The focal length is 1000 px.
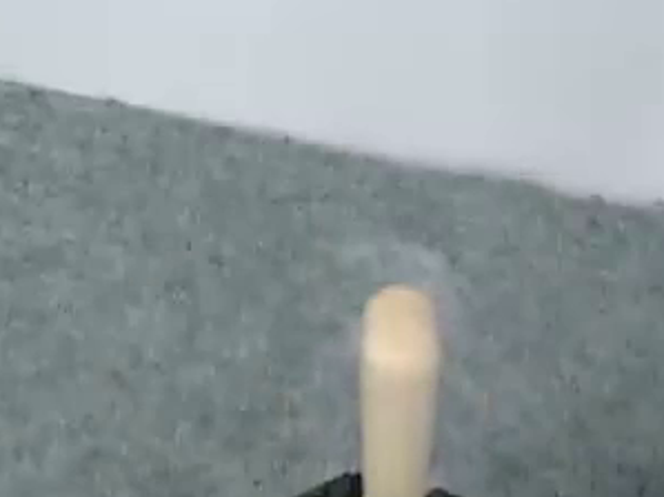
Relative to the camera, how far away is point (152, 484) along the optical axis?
1.276ft

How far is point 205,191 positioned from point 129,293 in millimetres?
64

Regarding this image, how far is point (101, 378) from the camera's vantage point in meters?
0.42

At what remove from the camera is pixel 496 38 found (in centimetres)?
42.0

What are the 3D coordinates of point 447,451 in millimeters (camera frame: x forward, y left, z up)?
(405, -47, -83)

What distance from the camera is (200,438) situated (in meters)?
0.40

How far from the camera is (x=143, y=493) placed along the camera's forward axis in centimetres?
38.7

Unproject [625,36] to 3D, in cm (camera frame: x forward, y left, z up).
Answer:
(40.6, -11.9, 8.6)

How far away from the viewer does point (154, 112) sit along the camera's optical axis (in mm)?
500

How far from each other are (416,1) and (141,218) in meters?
0.16

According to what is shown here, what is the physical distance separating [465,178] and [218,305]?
13.3 cm

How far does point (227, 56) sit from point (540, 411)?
20.6 cm

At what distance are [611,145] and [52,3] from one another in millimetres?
248

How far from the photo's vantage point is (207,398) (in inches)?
16.30

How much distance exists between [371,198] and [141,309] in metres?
0.12

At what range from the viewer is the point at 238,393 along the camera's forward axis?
1.366 ft

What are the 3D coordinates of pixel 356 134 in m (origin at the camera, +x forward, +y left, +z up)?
(0.477, -0.012, 0.053)

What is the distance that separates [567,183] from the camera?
46.8cm
